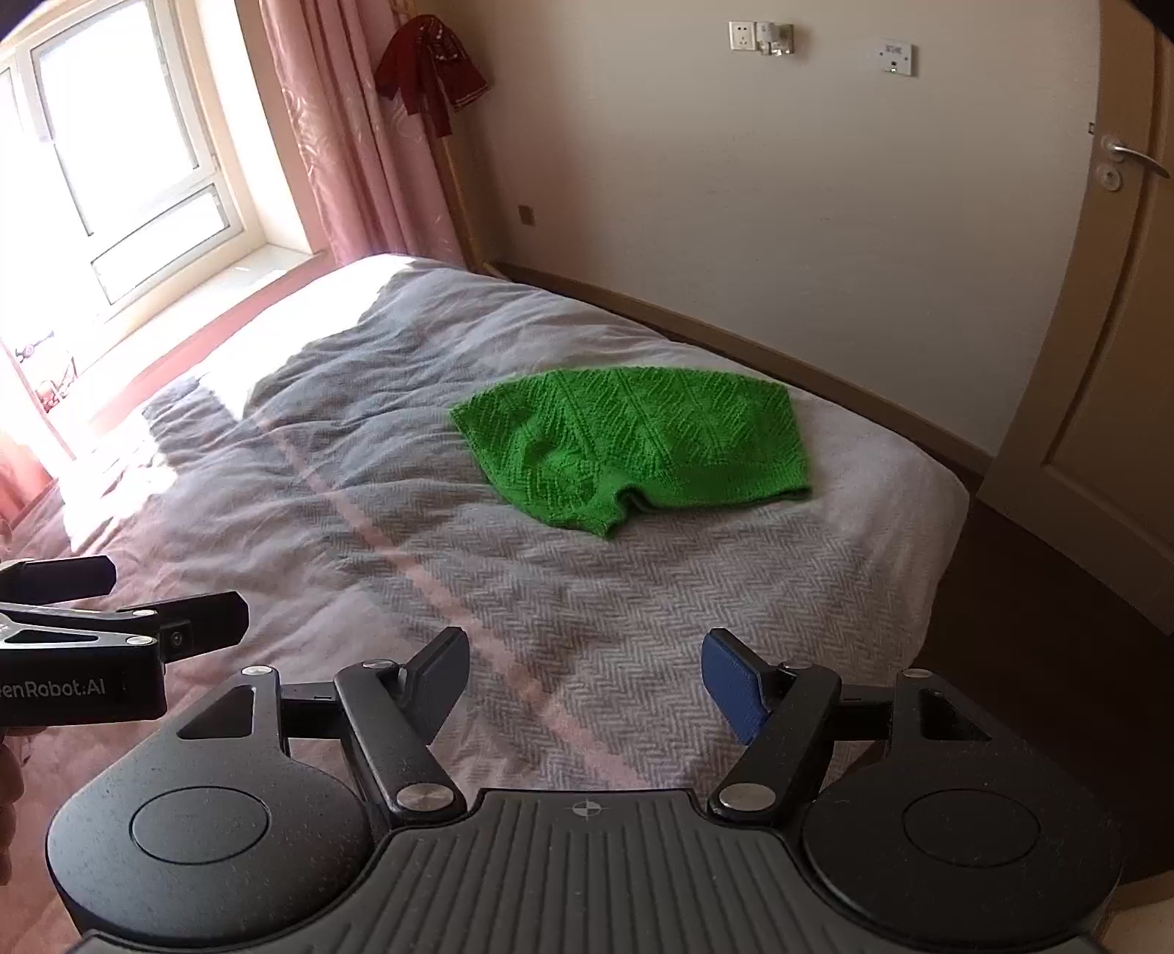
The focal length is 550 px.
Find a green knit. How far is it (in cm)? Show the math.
Position in the image: (577, 448)
Edges: (486, 474), (790, 406)
Size in pixels = √((790 - 486)² + (474 - 406)²) = 312 px
Real size ≈ 43.0 cm
Depth = focal length · real size / size in pixels = 550 · 43.0 / 312 = 75.8 cm
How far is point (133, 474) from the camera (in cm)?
86.8
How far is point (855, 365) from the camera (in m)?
1.487
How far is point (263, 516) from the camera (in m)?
0.721
